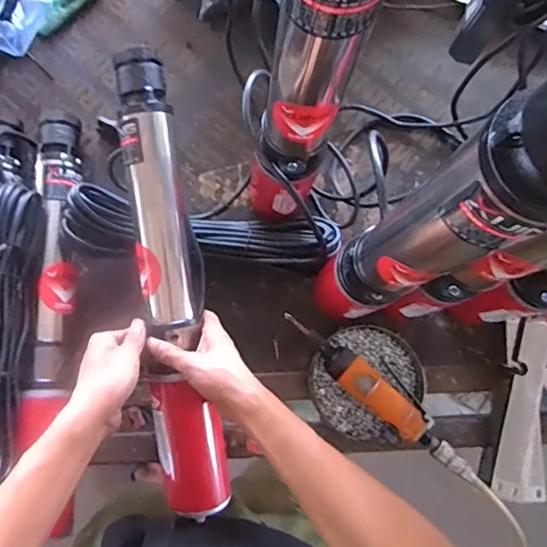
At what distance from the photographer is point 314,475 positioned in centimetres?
45.3

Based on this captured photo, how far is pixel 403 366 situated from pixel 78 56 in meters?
0.642

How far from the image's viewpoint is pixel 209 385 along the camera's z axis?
1.687 feet

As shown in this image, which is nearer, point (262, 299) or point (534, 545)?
point (262, 299)

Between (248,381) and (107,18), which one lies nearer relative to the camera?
(248,381)

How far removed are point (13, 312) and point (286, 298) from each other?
34.2cm

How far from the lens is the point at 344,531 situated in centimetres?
42.7

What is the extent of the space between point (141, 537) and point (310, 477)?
0.724 feet

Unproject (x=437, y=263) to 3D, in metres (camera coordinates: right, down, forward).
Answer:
(0.116, -0.008, 0.374)

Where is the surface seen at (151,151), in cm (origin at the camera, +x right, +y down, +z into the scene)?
(-13.7, -13.5, 55.3)

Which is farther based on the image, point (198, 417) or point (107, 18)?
point (107, 18)

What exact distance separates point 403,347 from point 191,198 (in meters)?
0.348

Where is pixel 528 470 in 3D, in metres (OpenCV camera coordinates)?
(0.312, 0.242, 0.661)

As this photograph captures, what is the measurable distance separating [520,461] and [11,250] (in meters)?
0.665

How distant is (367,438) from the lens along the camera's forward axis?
64.2cm

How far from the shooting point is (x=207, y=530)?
576mm

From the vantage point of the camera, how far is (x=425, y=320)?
0.704 metres

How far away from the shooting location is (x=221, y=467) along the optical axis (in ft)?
1.952

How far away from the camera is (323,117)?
1.414ft

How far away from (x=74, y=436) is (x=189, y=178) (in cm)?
39.3

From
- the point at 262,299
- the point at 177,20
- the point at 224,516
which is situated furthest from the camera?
the point at 177,20

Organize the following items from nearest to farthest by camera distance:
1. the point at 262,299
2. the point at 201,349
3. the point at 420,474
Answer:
the point at 201,349
the point at 262,299
the point at 420,474

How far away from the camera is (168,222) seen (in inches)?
22.62
